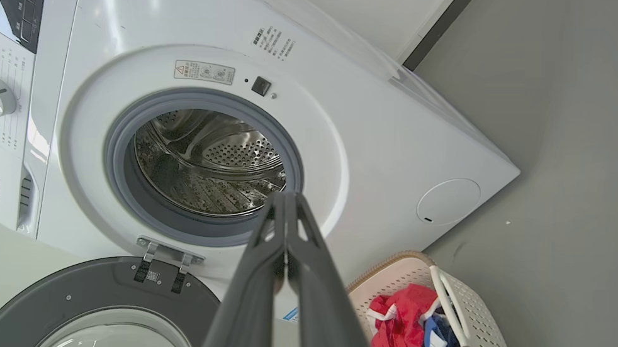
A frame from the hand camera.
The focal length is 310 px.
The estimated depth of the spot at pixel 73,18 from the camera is 0.354 m.
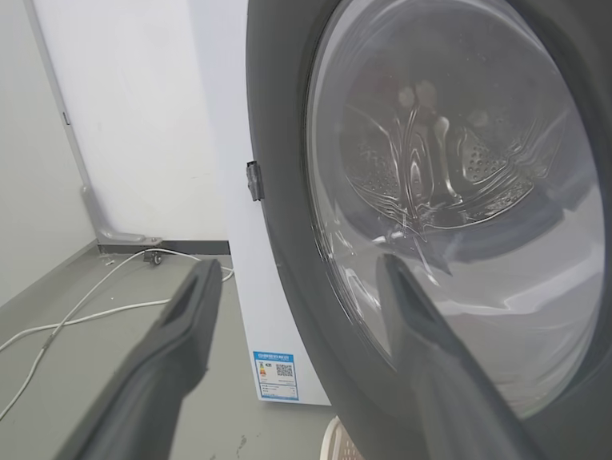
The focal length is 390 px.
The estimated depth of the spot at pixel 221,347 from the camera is 0.870 m.
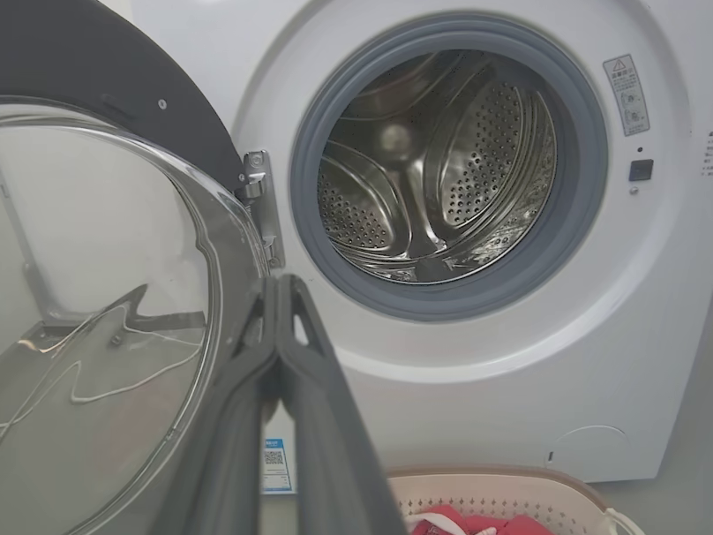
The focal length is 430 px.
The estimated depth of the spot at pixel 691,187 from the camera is 0.482 m.
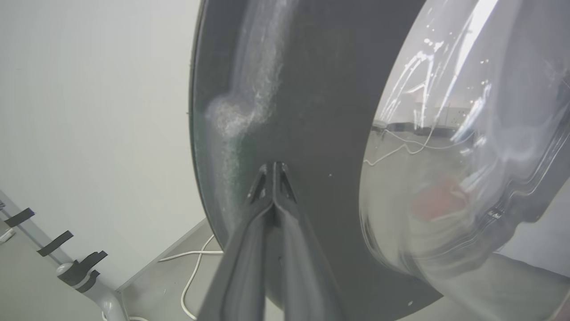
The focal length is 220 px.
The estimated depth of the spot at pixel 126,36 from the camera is 0.526 m.
